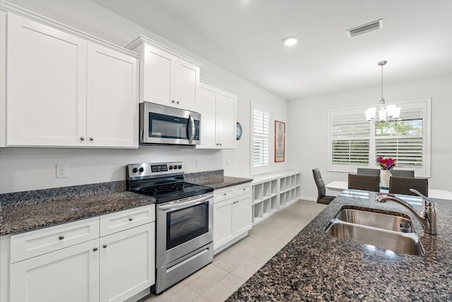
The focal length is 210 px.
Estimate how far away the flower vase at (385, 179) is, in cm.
339.8
